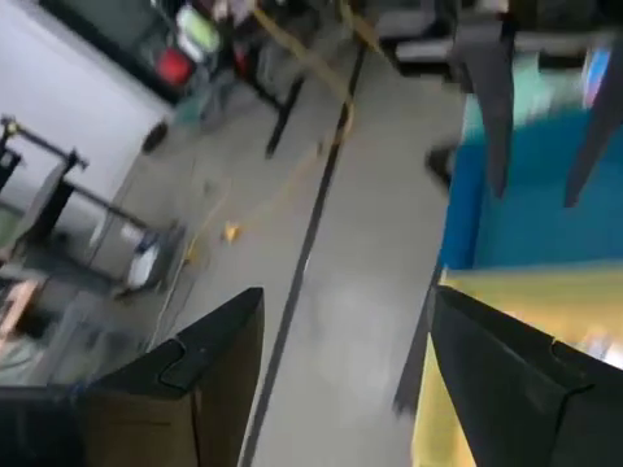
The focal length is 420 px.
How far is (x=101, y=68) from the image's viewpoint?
14.298 feet

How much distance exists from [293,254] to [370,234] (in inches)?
18.87

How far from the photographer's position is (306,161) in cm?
259.0

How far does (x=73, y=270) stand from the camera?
2.87 metres

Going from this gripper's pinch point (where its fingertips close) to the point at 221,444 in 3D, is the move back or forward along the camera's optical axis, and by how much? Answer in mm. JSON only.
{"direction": "back", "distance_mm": 36}

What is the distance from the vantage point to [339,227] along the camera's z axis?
206.5 cm

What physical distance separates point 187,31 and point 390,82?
1161mm

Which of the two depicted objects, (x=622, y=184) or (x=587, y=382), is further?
(x=622, y=184)

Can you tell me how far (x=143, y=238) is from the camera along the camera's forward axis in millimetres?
3376

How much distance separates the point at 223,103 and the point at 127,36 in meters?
1.19

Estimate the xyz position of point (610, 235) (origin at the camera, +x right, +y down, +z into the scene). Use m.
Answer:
(0.303, 0.002, 0.431)

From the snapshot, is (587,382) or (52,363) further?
(52,363)

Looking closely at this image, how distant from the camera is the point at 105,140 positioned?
172.70 inches

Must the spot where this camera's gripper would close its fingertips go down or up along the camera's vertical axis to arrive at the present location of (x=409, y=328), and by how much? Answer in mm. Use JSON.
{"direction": "down", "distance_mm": 318}

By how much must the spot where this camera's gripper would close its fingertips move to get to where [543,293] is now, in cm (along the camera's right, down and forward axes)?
(21.5, 3.8, 29.6)

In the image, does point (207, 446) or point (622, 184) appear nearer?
point (207, 446)

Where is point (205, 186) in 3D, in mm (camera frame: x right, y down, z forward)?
(-894, -398, 3519)

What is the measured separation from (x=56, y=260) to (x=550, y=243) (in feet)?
10.10

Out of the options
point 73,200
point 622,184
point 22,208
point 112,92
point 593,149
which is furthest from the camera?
point 112,92

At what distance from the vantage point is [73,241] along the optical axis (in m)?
3.29

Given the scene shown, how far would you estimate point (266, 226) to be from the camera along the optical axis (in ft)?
8.28

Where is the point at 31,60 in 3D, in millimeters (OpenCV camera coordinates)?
(-2669, -1652, 3901)

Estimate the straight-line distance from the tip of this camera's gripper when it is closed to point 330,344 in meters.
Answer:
1.65

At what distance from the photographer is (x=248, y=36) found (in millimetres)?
2152

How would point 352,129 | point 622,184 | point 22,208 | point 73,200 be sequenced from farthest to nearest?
point 73,200 > point 22,208 > point 352,129 > point 622,184

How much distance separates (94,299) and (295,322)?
1924 millimetres
